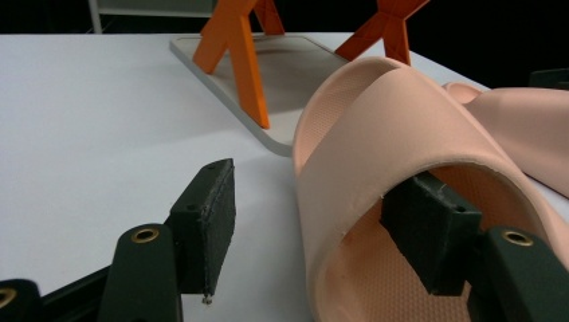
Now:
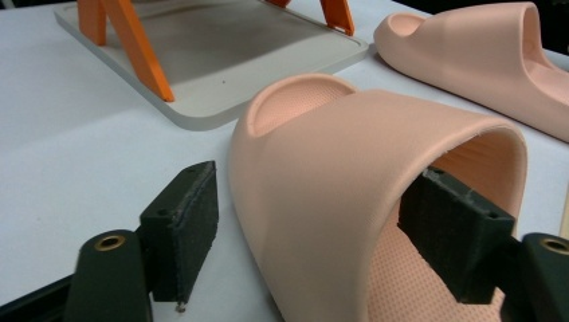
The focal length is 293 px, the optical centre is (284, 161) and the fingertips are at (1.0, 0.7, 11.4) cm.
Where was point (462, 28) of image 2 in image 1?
[517, 106]
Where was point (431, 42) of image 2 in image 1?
[486, 112]
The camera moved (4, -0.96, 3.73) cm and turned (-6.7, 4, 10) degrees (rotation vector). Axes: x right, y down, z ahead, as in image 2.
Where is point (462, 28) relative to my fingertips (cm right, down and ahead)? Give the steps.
Same point in image 1: (517, 106)
Lens distortion: small, but there's too little parallax to triangulate reliably
Depth ≈ 25.8 cm
Right of the camera ≈ 15.9 cm
Down from the camera ≈ -11.8 cm
Offset = (right, down, depth) − fingertips = (15.9, -11.8, 25.8) − (1.0, 0.7, 11.4) = (14.9, -12.5, 14.4) cm
Would the fingertips close on that exact spot? no
